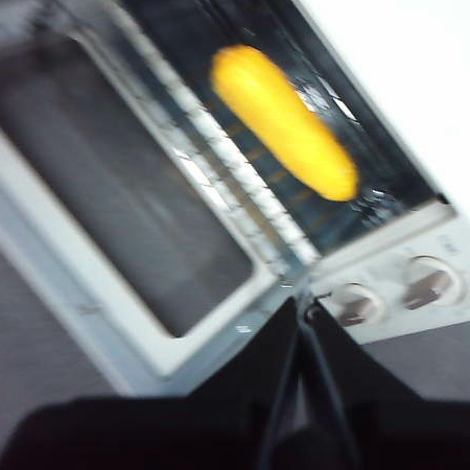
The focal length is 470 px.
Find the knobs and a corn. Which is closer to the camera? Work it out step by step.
Knobs: pixel (429, 286), depth ≈ 28.2 cm
Corn: pixel (285, 120), depth ≈ 33.0 cm
Compare the depths: 28.2 < 33.0
Closer: knobs
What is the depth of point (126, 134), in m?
0.390
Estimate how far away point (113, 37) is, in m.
0.396
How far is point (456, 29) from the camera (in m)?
0.315
